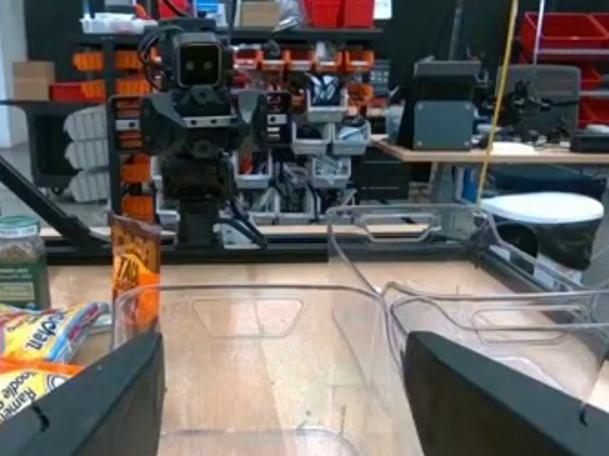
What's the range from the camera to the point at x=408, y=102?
~93.7 inches.
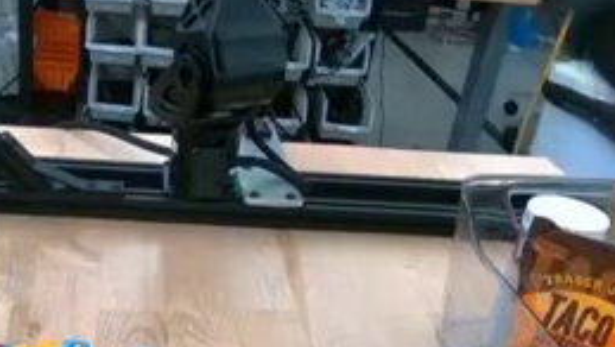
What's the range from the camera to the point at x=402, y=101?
~136.0 inches.
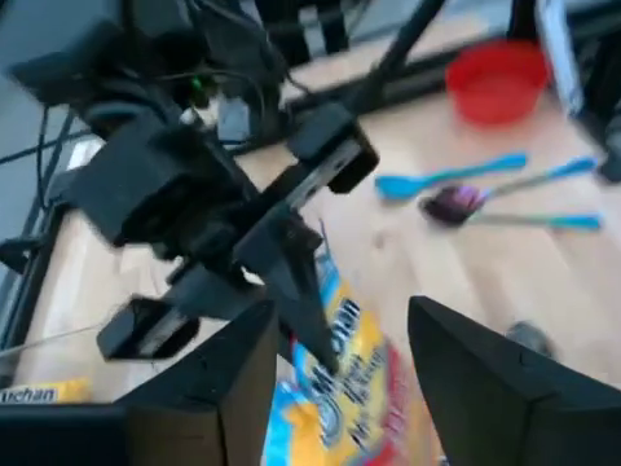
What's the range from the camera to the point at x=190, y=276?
~8.2 inches.
